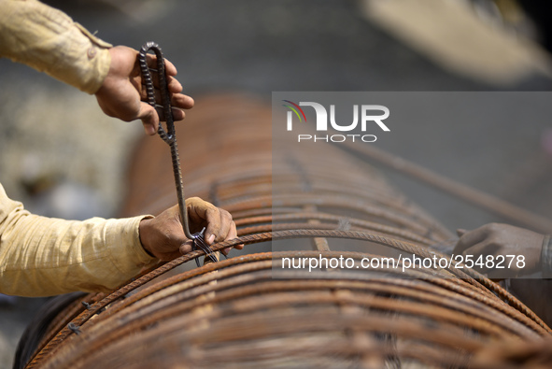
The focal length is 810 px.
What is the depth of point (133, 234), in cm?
102.6
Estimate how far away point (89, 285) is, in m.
1.055
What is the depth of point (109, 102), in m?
0.937
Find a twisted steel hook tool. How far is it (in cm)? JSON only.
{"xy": [170, 137], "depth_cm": 97.1}
